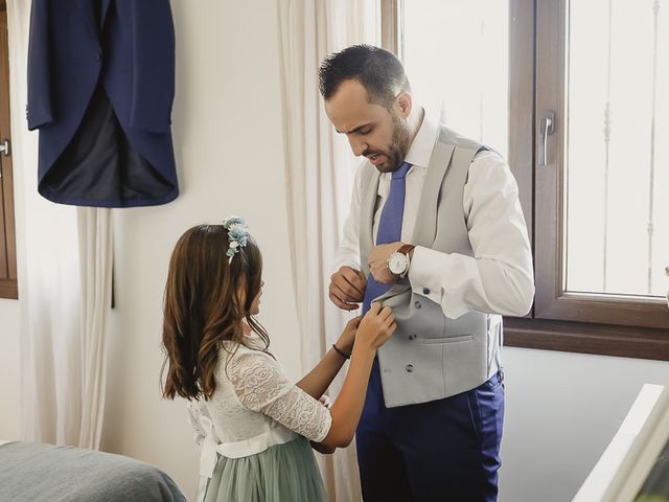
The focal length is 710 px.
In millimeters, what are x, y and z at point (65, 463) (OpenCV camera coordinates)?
(-663, 524, 1755)

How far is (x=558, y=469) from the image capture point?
2.00 meters

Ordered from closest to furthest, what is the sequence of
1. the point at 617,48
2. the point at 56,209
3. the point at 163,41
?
the point at 617,48, the point at 163,41, the point at 56,209

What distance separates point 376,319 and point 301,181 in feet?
2.61

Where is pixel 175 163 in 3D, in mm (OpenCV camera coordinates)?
(-566, -310, 2533)

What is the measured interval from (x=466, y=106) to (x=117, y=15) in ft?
4.08

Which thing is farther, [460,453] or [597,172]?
[597,172]

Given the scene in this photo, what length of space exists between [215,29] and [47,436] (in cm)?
173

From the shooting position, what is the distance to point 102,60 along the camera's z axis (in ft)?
8.16

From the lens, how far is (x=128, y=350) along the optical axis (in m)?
2.77

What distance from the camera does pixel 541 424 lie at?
202 centimetres

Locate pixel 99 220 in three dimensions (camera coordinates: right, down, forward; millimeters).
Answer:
(-876, -115, 2662)

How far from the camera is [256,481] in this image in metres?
1.51

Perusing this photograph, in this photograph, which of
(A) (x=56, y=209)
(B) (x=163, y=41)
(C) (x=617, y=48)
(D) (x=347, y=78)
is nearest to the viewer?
(D) (x=347, y=78)

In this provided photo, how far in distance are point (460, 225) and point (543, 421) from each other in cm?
82

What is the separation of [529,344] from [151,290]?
142 centimetres

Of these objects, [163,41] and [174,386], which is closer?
[174,386]

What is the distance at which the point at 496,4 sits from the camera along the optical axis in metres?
2.04

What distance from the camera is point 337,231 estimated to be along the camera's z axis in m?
2.14

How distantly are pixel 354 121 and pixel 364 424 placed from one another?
0.71 metres

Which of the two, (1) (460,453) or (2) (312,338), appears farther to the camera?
(2) (312,338)

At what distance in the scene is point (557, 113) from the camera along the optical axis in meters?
1.96

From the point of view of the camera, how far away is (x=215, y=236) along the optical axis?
147 centimetres
